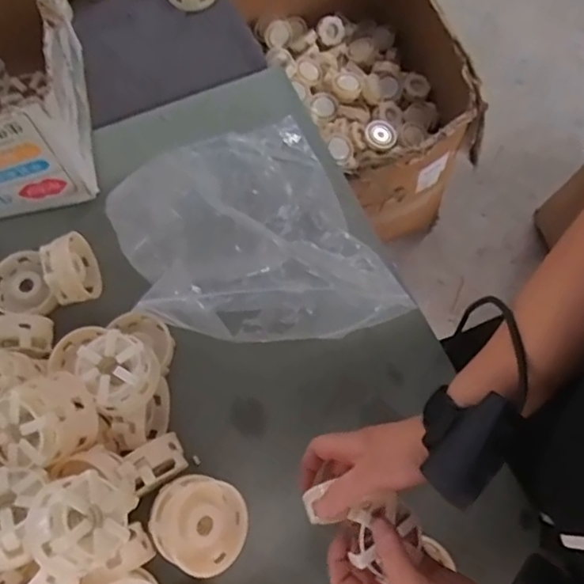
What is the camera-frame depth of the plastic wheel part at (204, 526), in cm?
46.6
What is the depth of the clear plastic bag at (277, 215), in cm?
55.9
